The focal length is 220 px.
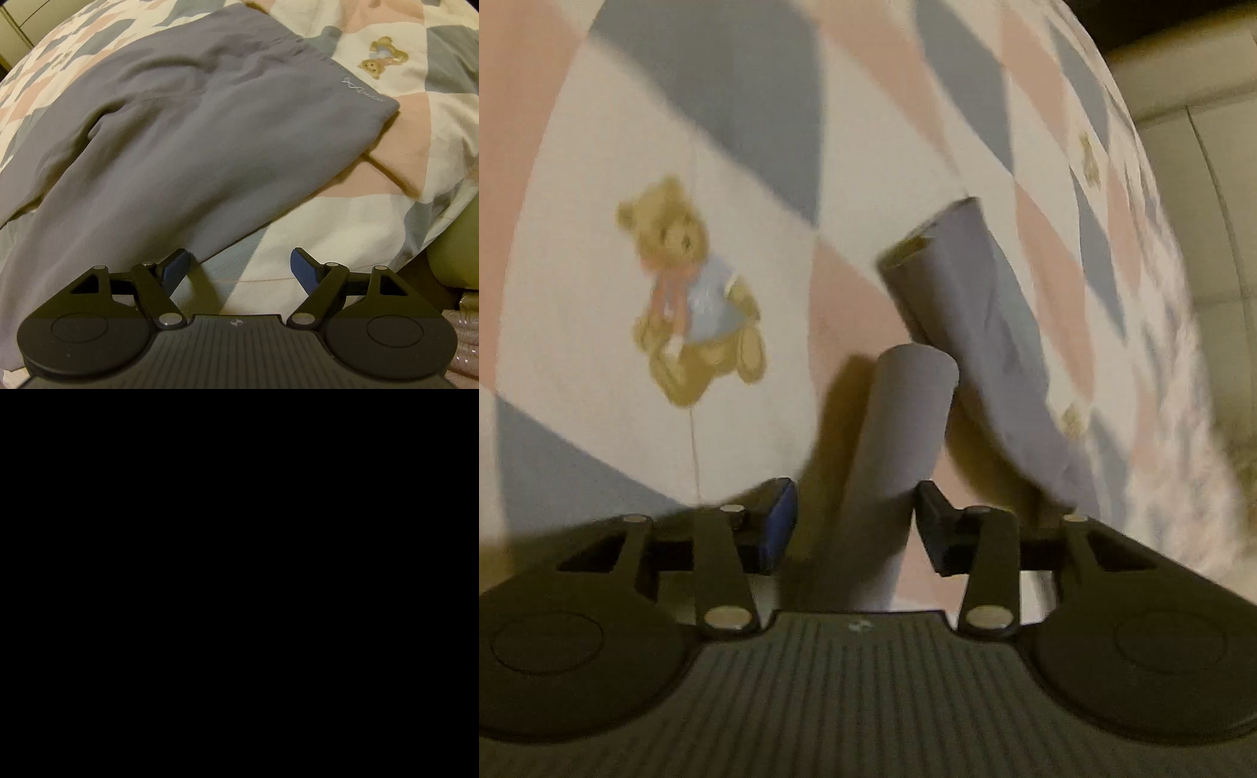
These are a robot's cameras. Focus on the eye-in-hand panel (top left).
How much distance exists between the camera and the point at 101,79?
0.25 meters

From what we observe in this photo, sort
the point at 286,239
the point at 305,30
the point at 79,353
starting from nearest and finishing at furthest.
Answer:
1. the point at 79,353
2. the point at 286,239
3. the point at 305,30

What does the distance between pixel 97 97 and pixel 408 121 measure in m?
0.37

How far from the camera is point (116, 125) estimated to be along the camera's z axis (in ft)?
0.59

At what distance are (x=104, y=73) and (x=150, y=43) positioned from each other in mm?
82

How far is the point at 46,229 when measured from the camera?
171mm

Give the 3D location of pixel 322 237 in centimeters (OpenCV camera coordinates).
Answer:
(6.4, 2.5, 15.4)

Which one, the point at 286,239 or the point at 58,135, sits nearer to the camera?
the point at 286,239

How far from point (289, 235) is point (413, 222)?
12.6 cm

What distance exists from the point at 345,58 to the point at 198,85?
0.18 meters

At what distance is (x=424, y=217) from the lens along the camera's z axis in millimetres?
155

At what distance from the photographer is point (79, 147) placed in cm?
19.0

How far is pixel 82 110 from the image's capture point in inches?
9.14

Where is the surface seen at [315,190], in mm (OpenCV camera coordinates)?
(60, -9, 160)

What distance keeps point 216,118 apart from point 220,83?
0.225 feet

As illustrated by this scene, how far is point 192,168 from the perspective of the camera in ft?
0.53

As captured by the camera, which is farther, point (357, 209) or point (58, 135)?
point (58, 135)

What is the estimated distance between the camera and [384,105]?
0.16 meters

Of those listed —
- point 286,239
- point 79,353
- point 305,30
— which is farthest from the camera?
point 305,30

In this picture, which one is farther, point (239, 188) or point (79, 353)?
point (239, 188)

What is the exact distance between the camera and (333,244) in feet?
0.50

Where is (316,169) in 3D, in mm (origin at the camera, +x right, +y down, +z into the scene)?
(60, -24, 157)

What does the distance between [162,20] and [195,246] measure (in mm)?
424
